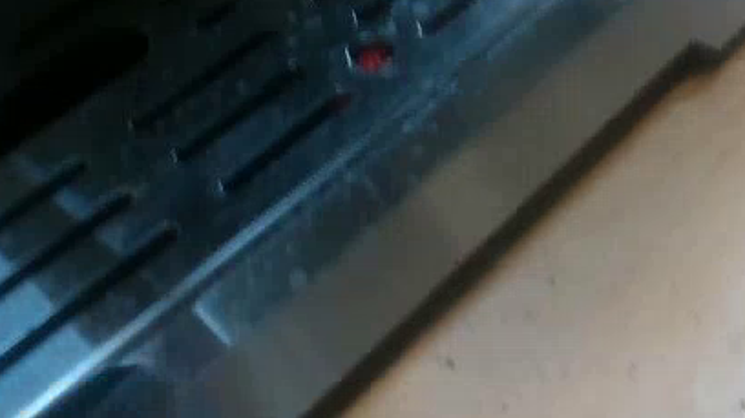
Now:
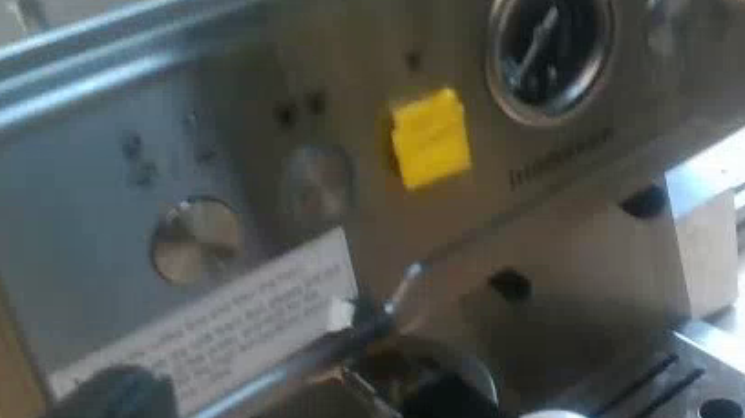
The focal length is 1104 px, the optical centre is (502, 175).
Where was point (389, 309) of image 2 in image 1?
out of view
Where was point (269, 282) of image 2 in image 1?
out of view
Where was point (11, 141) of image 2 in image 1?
out of view
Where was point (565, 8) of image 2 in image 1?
out of view
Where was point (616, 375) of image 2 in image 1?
out of view
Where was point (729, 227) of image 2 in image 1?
out of view
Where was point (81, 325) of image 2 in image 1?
out of view
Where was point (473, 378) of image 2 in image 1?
out of view
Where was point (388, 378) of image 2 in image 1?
out of view
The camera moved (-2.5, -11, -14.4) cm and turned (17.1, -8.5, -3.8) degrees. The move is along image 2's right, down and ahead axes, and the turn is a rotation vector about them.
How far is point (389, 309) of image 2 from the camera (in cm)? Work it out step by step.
Match in image 1: out of view, so can't triangulate
Estimated depth ≈ 27.4 cm
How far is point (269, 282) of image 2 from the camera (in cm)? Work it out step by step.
Match in image 1: out of view, so can't triangulate
Estimated depth ≈ 25.0 cm
